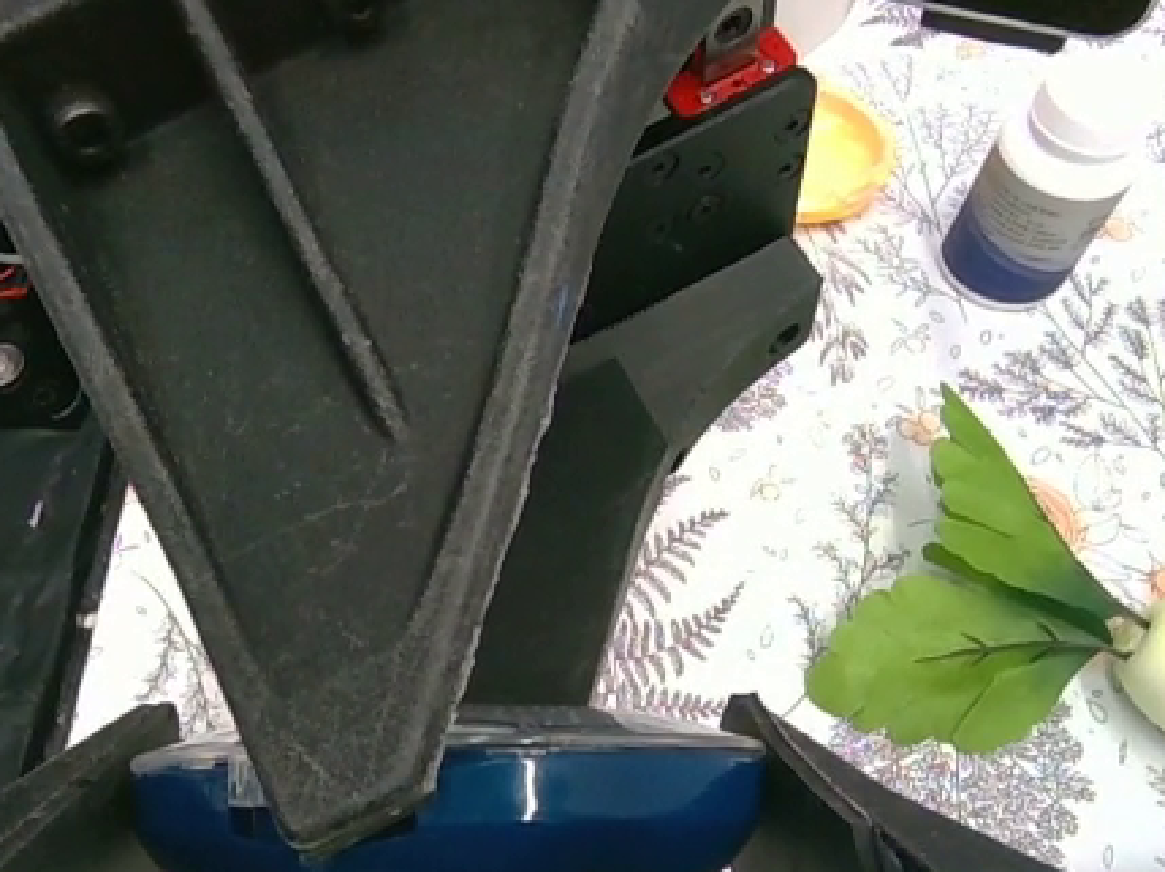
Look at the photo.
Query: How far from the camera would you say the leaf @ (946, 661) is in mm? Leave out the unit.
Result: 355
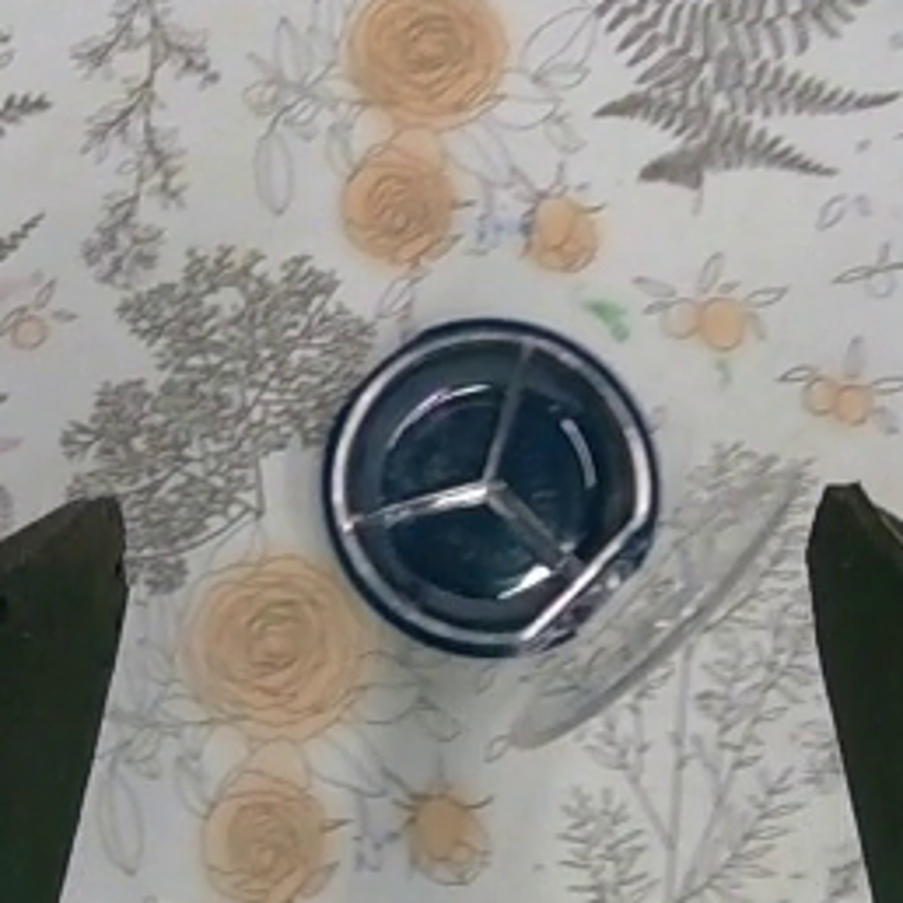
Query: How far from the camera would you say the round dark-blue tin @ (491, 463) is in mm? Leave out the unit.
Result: 311
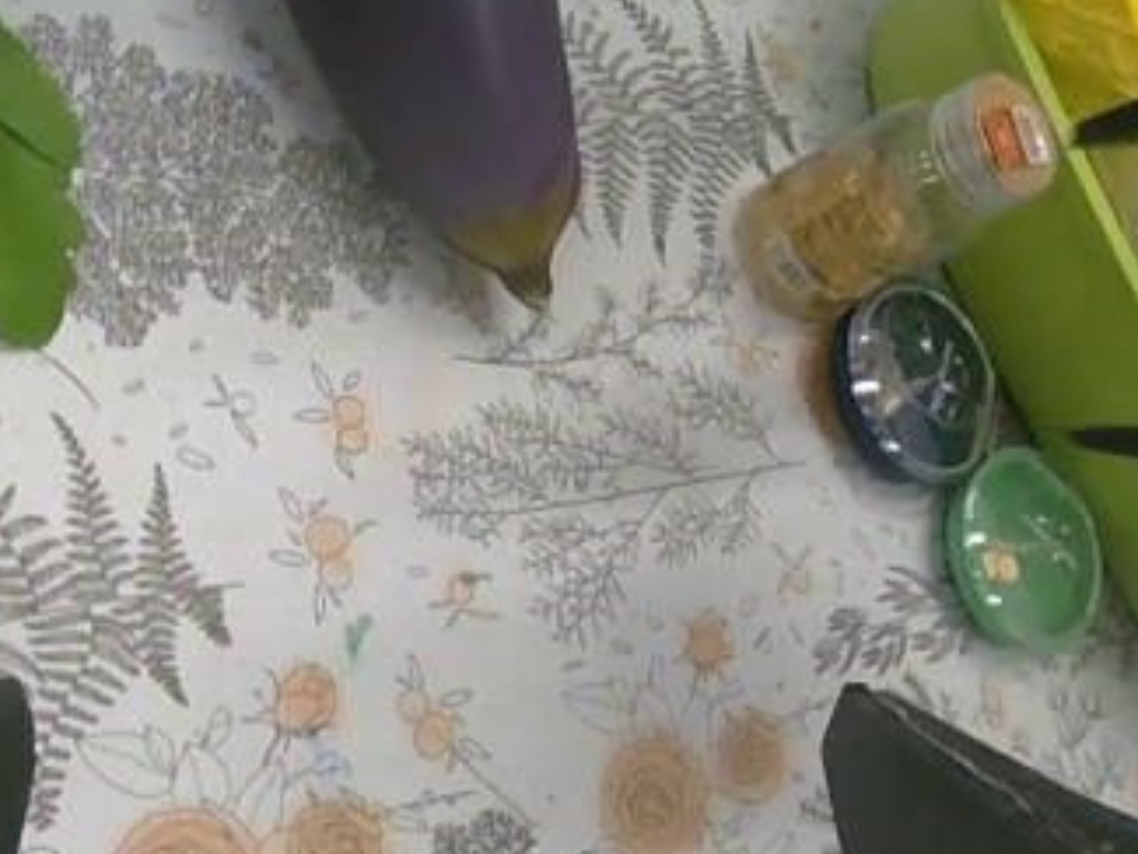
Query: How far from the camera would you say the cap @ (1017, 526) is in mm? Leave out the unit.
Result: 500
